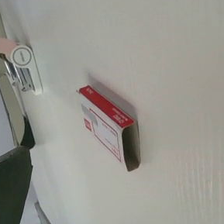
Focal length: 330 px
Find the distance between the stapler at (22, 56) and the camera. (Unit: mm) 391 millimetres from the camera.
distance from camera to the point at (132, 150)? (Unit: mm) 241 millimetres, roughly.
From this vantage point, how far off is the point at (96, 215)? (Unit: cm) It's about 39.6 centimetres away.
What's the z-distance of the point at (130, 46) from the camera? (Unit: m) Approximately 0.197 metres.
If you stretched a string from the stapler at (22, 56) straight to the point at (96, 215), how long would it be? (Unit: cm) I get 20.4 centimetres.
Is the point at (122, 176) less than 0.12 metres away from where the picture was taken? No
